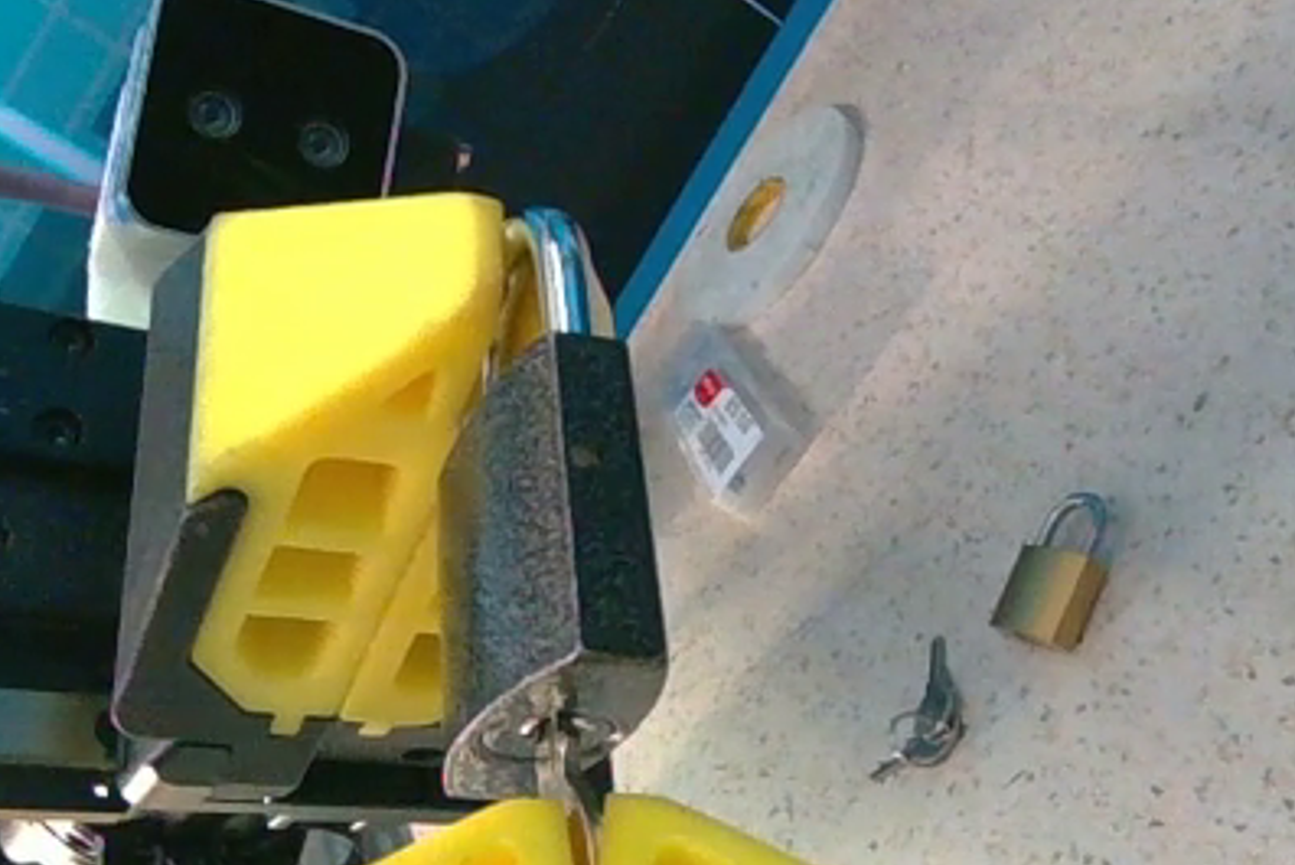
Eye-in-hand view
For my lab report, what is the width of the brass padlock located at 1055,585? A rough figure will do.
about 2 cm
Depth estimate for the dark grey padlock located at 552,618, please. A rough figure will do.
about 9 cm
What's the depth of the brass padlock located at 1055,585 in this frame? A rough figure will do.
about 33 cm
